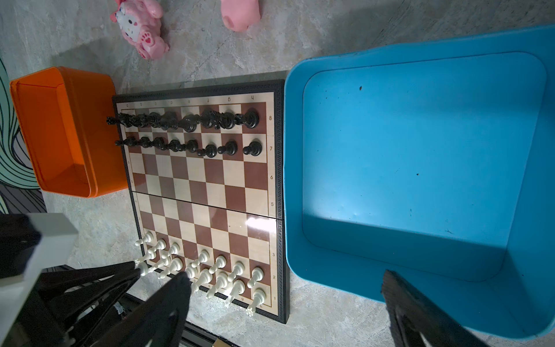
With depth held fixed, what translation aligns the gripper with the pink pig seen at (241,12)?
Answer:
left: 4.0 cm, then up: 13.2 cm
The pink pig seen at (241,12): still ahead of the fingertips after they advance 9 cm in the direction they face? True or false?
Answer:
true
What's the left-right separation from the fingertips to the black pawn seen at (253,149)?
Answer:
left: 3.3 cm
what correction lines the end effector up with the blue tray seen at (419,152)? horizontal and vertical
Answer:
right: 12.3 cm, then up: 2.2 cm
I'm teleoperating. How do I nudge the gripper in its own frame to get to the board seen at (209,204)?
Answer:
left: 10.2 cm, then down: 7.2 cm, then forward: 16.1 cm
